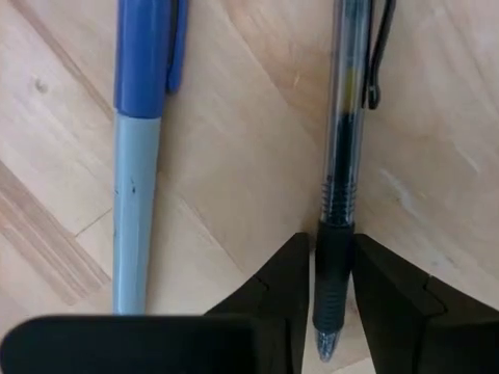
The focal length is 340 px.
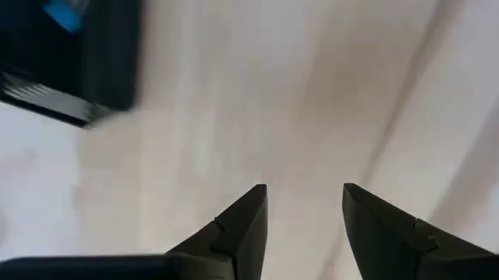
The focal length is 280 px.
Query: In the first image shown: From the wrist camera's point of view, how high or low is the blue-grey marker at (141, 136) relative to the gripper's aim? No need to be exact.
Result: up: 38 mm
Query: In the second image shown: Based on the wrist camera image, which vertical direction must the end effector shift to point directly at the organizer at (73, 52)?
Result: up
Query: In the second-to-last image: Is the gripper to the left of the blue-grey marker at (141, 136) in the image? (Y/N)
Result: N
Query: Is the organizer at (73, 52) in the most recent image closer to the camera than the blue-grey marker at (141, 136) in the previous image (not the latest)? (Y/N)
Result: N
